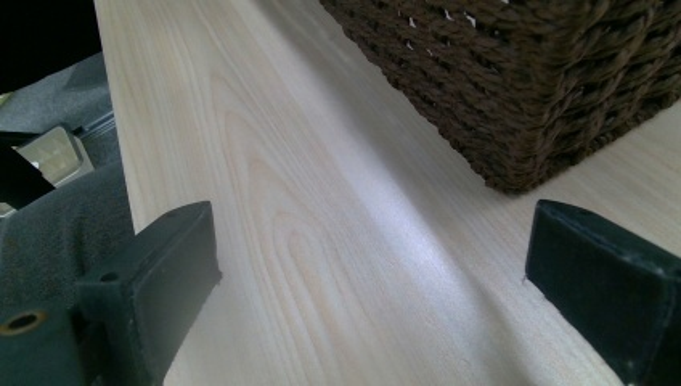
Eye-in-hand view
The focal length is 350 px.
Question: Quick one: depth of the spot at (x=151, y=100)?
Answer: Roughly 231 mm.

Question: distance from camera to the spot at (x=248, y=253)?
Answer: Maybe 162 mm.

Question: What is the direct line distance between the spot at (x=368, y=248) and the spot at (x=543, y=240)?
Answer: Straight line: 75 mm.

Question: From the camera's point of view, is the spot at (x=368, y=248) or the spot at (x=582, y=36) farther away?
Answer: The spot at (x=368, y=248) is further.

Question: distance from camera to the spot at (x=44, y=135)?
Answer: I'd say 1083 mm.

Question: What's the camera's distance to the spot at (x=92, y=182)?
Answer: Approximately 314 mm.

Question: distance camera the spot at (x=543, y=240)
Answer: Maybe 88 mm.

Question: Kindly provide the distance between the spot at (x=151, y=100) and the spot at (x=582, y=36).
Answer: 237 mm or so.

